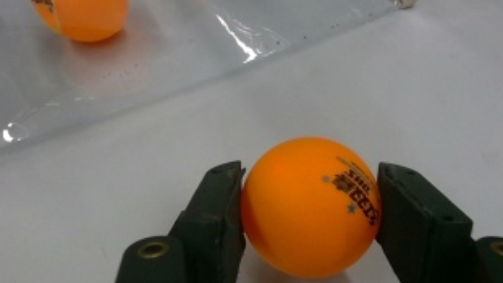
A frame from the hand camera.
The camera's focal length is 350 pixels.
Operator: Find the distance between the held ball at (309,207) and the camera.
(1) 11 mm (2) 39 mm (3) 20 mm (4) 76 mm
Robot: 4
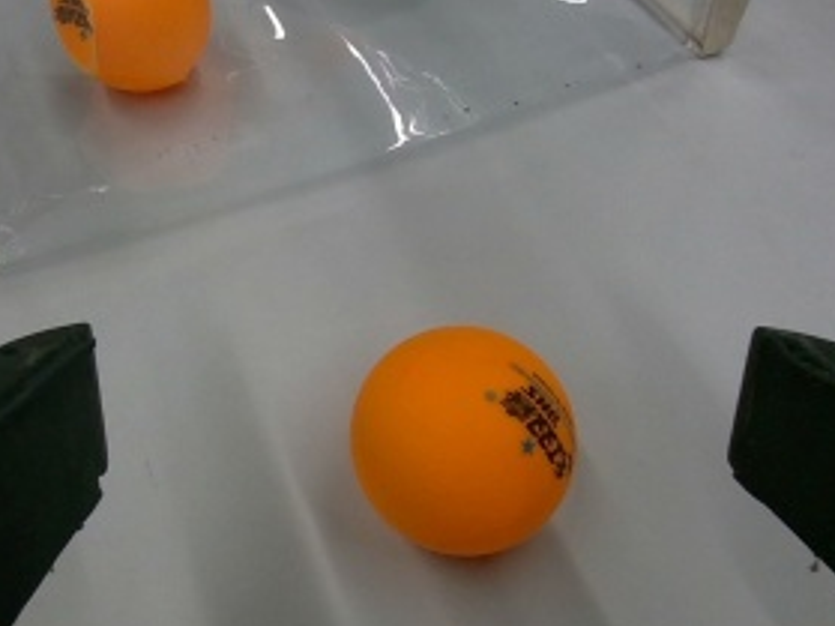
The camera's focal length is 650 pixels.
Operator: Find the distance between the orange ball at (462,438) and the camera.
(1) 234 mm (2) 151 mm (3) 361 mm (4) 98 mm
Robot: 4
